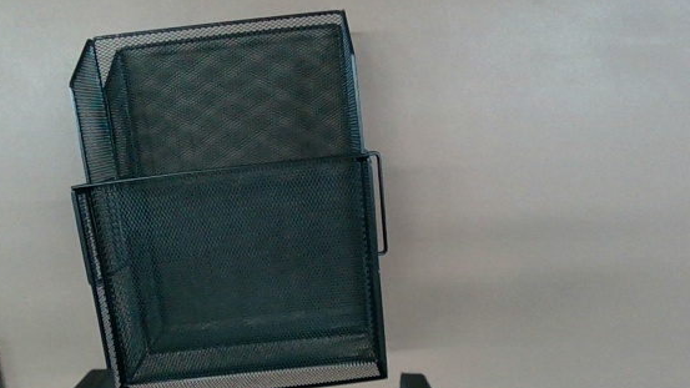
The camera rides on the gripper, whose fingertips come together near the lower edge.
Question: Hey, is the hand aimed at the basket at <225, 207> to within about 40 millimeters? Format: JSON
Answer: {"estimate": false}

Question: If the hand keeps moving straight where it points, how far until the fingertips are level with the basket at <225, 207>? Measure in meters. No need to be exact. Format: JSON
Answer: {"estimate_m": 0.39}

